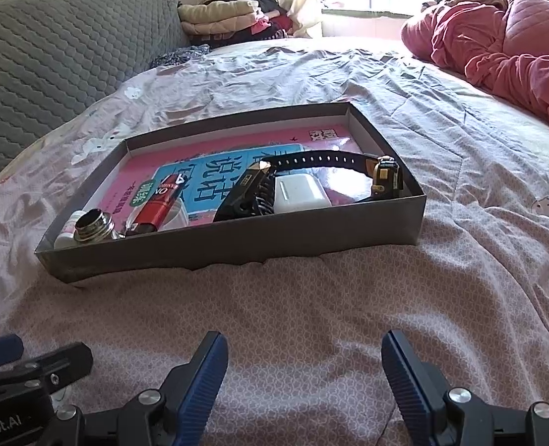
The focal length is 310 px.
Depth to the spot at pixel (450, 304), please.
approximately 147 mm

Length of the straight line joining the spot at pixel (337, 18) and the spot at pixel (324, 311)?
approximately 2971 mm

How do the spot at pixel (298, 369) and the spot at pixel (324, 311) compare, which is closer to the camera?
the spot at pixel (298, 369)

